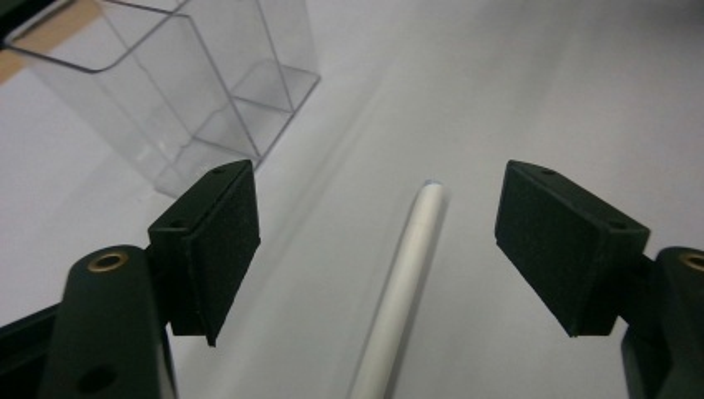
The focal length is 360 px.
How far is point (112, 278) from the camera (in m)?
0.066
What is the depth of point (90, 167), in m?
0.240
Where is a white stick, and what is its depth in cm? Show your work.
Pixel: (419, 235)
Edges: (385, 287), (414, 296)
Apparent size = √((414 − 385)² + (296 − 287)²) = 30 px
True size ≈ 1.3 cm
Distance = focal length × true size / apparent size = 360 × 1.3 / 30 = 15.6 cm
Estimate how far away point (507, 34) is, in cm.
26.2
